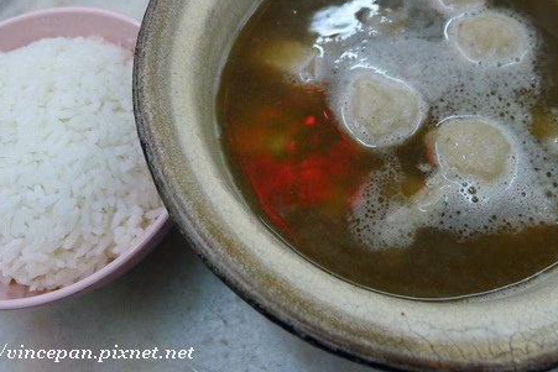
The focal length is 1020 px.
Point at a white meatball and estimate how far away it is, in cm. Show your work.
Location: (380, 109)
Opposite edges: (340, 94), (420, 125)
Apparent size = sqrt((420 - 340)**2 + (125 - 94)**2) = 86 px
Actual size ~ 3.3 cm
Depth = focal length * actual size / apparent size = 1020 * 3.3 / 86 = 39.1 cm
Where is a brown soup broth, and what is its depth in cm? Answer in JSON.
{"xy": [337, 167], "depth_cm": 38.5}
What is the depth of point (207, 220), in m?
0.327
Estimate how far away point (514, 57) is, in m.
0.409
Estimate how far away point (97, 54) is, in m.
0.450
